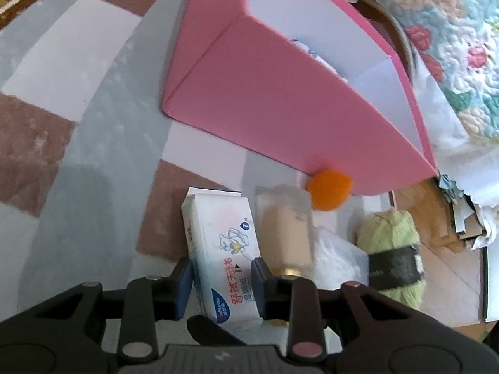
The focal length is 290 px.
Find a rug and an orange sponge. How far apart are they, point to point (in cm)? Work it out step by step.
Rug: pixel (23, 145), depth ≈ 14.7 cm
Orange sponge: pixel (330, 187), depth ≈ 25.2 cm
Offset in the image plane ≈ 22.3 cm
Depth offset = 25.2 - 14.7 = 10.5 cm
Distance = √(offset in the image plane² + depth offset²) = √(22.3² + 10.5²) = 24.6 cm
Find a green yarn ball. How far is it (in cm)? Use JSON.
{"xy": [392, 250], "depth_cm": 25.6}
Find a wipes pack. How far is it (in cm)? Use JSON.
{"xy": [220, 246], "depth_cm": 15.4}
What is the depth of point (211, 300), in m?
0.139
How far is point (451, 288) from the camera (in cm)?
57.6
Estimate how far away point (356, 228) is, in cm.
31.8
